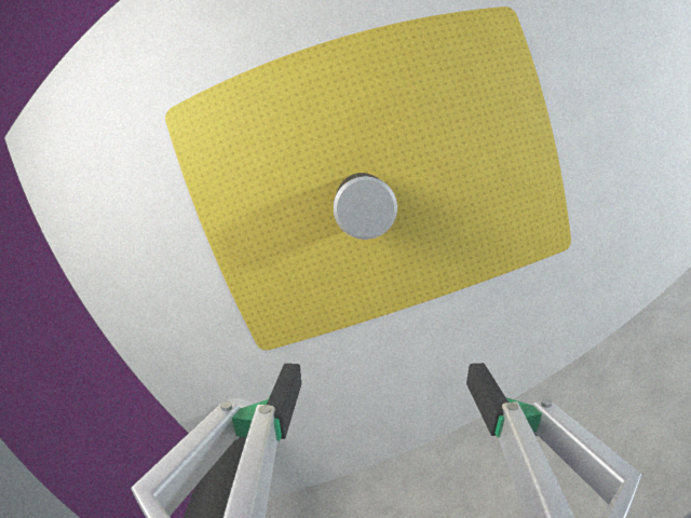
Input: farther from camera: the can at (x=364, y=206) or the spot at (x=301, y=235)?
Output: The spot at (x=301, y=235)
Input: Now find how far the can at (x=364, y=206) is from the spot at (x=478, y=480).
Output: Around 0.517 m
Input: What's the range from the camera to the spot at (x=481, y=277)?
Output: Around 0.529 m
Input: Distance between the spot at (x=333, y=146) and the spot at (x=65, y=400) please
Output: Around 2.570 m
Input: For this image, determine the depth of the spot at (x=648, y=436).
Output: Around 0.341 m
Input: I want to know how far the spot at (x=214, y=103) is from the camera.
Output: Around 0.450 m
